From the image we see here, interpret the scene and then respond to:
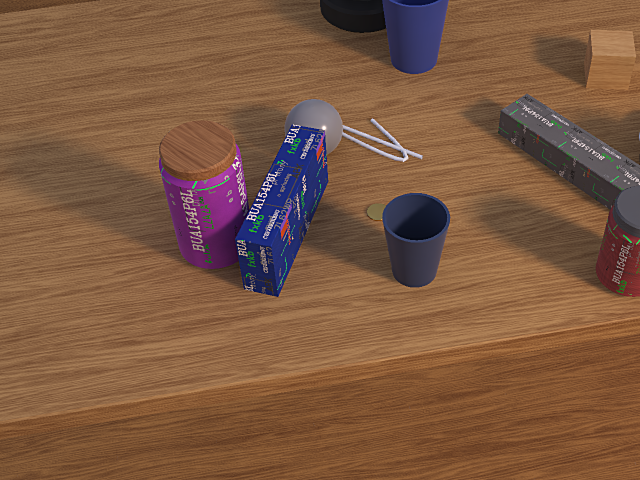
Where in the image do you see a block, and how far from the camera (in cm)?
(609, 59), 114.8 cm

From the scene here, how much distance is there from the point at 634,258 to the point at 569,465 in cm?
78.6

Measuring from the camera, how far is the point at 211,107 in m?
1.198

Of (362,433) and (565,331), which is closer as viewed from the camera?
(565,331)

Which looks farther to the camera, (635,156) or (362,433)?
(362,433)

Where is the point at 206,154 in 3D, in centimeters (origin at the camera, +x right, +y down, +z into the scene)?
(-11.0, -8.3, 92.7)

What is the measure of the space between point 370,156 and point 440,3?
20.1cm

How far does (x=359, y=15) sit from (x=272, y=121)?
0.203m

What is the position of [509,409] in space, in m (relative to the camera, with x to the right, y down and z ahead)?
(0.333, 0.298, 1.685)

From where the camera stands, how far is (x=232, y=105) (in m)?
1.198

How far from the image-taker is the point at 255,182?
3.629ft

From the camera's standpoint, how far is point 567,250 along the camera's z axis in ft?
3.327

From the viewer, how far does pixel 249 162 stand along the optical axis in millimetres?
1129

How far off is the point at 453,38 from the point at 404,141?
20.9 cm

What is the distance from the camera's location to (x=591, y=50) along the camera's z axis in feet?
3.799

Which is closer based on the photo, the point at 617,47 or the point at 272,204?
the point at 272,204

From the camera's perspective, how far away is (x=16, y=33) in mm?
1324

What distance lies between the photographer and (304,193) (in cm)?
101.1
